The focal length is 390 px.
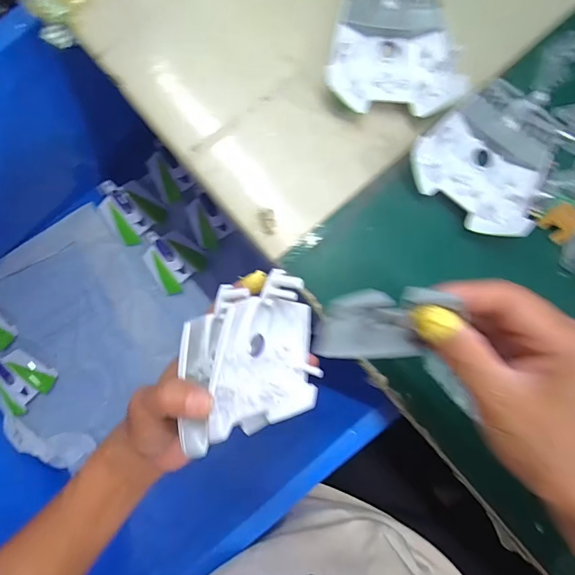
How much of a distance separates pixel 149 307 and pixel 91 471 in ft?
1.359

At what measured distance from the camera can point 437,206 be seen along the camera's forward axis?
315mm

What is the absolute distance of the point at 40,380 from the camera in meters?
0.649

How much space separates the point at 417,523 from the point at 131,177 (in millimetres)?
640

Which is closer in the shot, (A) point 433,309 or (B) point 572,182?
(A) point 433,309

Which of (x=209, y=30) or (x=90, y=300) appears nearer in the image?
(x=209, y=30)

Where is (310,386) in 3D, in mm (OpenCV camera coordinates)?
(17, 74, 299)

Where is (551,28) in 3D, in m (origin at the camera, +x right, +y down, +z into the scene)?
(0.217, -0.215, 0.329)

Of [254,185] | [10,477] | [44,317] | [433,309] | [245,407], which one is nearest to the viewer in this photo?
[433,309]

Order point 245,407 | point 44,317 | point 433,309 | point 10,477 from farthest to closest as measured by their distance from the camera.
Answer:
point 44,317 → point 10,477 → point 245,407 → point 433,309

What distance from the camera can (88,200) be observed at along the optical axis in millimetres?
647

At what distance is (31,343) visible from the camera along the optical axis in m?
0.639

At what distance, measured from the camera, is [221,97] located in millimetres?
306

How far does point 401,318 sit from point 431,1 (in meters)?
0.269

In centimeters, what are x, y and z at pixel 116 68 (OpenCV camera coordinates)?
(-13.3, -17.1, 29.2)

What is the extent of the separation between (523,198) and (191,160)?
0.261 metres

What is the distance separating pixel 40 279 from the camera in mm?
636

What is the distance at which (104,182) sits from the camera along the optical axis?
623 millimetres

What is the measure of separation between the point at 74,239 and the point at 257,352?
1.696 ft

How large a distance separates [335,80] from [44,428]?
679 mm

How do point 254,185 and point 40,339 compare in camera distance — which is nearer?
point 254,185

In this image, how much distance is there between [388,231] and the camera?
0.321m

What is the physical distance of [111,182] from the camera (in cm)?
62.3
